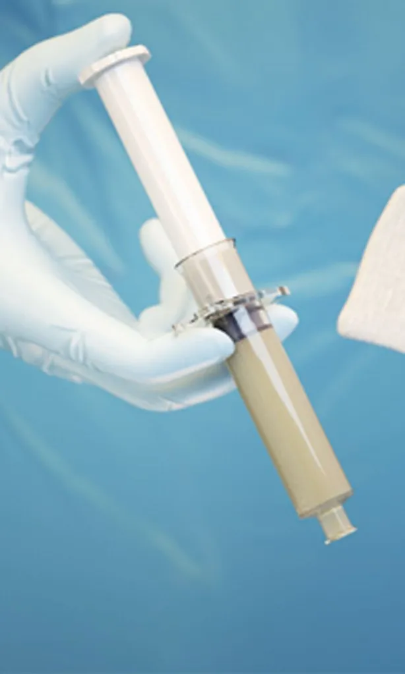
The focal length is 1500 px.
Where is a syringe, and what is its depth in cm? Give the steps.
Pixel: (225, 292)
Edges: (110, 56), (343, 534)
Apparent size = √((343 − 110)² + (534 − 56)²) = 532 px
Real size ≈ 18.3 cm
Distance from the camera = focal length × real size ÷ apparent size = 1500 × 18.3 ÷ 532 = 51.6 cm
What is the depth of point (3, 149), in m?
0.566
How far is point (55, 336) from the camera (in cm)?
55.7
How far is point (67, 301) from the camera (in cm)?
55.7
